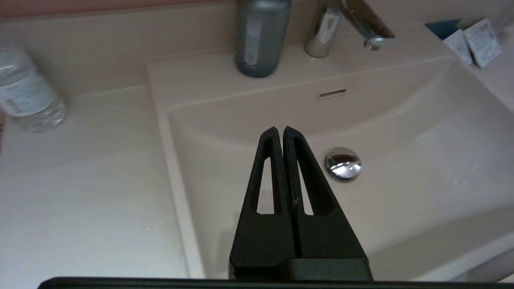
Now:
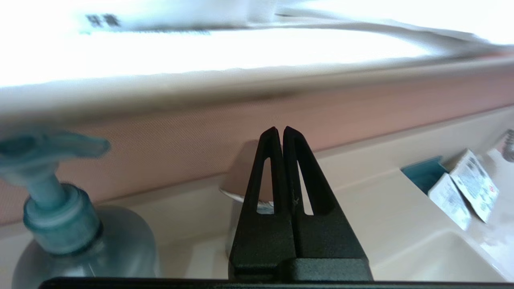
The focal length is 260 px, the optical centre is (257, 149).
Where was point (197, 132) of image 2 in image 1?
out of view
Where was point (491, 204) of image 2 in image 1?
[492, 57]
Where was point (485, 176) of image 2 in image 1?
[493, 38]
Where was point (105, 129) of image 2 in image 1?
out of view
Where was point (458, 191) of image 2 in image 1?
[467, 44]
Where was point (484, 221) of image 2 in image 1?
[481, 67]
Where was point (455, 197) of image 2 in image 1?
[463, 48]
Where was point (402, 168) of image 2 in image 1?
[426, 23]
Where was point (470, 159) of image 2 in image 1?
[484, 24]
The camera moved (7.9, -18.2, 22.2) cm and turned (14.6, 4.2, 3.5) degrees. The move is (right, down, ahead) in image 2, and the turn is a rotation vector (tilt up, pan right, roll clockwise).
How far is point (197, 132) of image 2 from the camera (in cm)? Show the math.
Same point in image 1: out of view, so can't triangulate
Estimated depth: about 23.2 cm
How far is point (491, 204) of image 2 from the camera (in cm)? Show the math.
Same point in image 1: (492, 57)
Lens distortion: too large to triangulate
Estimated depth: about 45.7 cm
